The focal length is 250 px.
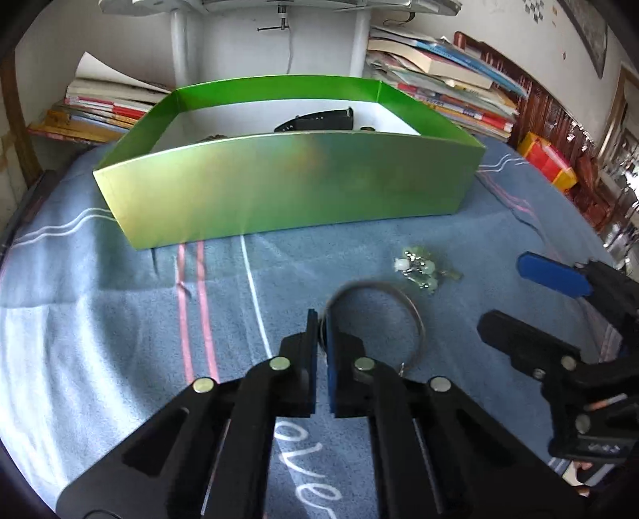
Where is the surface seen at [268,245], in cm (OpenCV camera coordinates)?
(-3.4, -0.5, 16.2)

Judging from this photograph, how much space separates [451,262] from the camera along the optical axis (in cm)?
16.6

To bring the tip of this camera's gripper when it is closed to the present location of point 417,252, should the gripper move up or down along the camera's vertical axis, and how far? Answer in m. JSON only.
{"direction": "up", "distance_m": 0.035}

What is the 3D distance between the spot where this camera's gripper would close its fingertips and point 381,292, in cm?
4.2

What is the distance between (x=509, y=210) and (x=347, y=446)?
0.290 m

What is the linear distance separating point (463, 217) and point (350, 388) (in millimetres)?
198

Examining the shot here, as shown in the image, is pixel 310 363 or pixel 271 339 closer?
pixel 310 363

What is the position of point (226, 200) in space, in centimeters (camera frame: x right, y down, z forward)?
(-5.6, -3.2, 13.8)

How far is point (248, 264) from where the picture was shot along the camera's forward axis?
151mm

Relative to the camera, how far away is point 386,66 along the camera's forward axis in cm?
31.5

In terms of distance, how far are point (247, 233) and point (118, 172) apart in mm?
97

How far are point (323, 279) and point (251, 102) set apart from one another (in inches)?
9.81

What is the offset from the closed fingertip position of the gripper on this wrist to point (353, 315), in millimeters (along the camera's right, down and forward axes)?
(19, 0, 4)

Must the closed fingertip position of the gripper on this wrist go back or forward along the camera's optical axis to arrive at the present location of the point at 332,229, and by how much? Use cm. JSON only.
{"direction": "forward", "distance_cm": 4.5}

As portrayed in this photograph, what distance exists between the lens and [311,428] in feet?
0.307

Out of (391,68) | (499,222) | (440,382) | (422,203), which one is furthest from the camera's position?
(391,68)

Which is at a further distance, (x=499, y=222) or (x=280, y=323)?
(x=499, y=222)

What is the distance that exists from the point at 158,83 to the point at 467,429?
2.010 feet

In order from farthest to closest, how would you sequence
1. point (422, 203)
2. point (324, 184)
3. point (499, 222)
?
point (499, 222) > point (422, 203) > point (324, 184)

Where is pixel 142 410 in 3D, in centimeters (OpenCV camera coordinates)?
(-9.1, 8.1, 8.2)

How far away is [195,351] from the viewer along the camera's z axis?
0.112 meters

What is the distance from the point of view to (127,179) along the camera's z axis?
104mm

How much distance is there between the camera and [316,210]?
0.537 ft

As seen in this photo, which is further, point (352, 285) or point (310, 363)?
point (352, 285)

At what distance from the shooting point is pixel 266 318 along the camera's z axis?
130 millimetres

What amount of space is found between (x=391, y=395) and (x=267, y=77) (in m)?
0.322

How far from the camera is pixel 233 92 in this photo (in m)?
0.241
